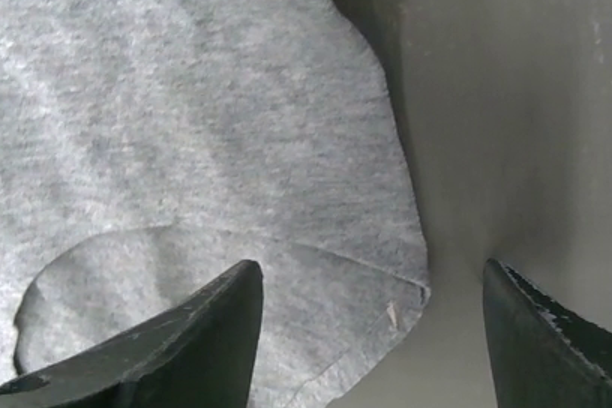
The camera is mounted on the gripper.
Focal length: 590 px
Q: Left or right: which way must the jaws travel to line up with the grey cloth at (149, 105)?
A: Measured against the claw, the grey cloth lies left.
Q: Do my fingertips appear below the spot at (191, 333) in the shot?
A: No.
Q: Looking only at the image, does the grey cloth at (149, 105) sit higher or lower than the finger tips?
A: In the image, the grey cloth at (149, 105) appears higher than the finger tips.
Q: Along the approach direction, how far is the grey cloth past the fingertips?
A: The along-axis distance from the fingertips to the grey cloth works out to 36 millimeters.
